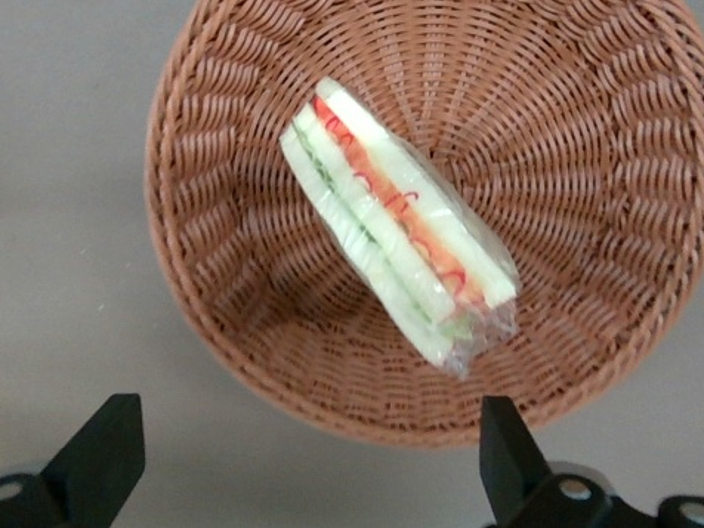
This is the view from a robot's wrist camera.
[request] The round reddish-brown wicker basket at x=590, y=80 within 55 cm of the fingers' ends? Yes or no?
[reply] Yes.
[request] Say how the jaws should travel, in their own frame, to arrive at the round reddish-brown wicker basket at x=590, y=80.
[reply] 14.0 cm to the right, 10.3 cm up, 16.7 cm forward.
